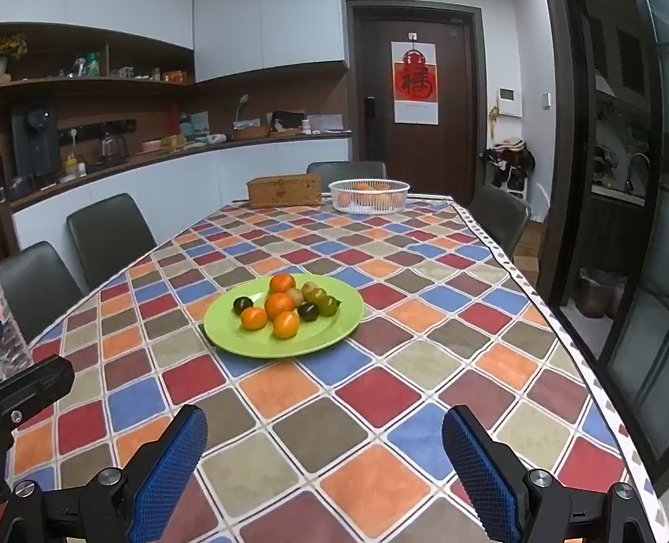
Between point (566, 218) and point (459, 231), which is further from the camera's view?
point (566, 218)

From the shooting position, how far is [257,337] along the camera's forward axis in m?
0.41

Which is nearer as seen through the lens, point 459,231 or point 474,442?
point 474,442

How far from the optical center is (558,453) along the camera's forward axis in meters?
0.23

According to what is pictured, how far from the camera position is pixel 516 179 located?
6.395ft

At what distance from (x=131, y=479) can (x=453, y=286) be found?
54.2 cm

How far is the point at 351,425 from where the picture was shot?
0.935ft

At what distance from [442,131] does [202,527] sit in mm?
2652

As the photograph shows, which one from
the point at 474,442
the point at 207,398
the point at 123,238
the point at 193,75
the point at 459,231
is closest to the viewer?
the point at 474,442

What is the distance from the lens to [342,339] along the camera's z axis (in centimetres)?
41.2

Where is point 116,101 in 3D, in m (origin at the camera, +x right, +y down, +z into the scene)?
(-1.298, -1.095, 1.535)

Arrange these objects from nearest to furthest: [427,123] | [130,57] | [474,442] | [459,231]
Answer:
[474,442], [459,231], [130,57], [427,123]

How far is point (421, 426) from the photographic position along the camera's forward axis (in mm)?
278

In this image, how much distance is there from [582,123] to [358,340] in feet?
6.46

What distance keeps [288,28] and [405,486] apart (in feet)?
7.60

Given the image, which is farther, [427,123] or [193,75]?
[427,123]

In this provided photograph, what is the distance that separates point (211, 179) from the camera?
6.677ft

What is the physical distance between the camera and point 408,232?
2.683 ft

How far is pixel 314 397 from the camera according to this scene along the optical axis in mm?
320

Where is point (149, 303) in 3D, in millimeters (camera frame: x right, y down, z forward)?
(-326, 49, 527)

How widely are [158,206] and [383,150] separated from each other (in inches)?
65.83

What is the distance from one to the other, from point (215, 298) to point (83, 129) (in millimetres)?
1616

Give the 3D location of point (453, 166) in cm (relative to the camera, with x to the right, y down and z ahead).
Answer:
(91.5, -83.6, 240.9)
